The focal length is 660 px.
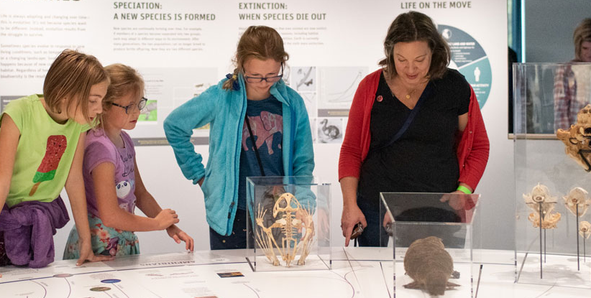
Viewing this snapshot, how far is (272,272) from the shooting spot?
2.20 metres

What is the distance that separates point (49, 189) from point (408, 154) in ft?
4.59

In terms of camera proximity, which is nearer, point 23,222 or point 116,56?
point 23,222

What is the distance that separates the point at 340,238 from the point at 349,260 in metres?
2.74

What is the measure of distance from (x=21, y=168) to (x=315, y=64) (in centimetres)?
306

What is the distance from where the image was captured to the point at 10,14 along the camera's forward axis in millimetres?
4898

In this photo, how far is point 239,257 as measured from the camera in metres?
2.46

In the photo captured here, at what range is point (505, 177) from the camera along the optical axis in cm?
508

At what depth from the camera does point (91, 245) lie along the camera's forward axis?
2.56 metres

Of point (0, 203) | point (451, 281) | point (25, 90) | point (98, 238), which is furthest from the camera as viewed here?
point (25, 90)

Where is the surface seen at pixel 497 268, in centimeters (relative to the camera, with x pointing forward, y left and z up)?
(228, -69, -41)

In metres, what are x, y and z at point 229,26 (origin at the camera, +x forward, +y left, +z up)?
(5.02, 0.50, 0.94)

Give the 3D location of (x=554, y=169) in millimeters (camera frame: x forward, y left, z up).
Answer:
(2078, -815, -63)

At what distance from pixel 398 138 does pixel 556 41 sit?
300 centimetres

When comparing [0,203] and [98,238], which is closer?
[0,203]

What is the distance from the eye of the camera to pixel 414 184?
8.83 ft

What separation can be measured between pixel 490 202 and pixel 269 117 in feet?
9.17

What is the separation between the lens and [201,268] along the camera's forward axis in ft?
7.43

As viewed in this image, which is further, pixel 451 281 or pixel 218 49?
pixel 218 49

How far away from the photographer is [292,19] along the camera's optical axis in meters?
5.04

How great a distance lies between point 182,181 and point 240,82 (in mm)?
2419

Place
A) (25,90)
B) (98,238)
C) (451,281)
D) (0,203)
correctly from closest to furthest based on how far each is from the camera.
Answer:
(451,281)
(0,203)
(98,238)
(25,90)

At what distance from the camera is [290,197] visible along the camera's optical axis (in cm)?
218
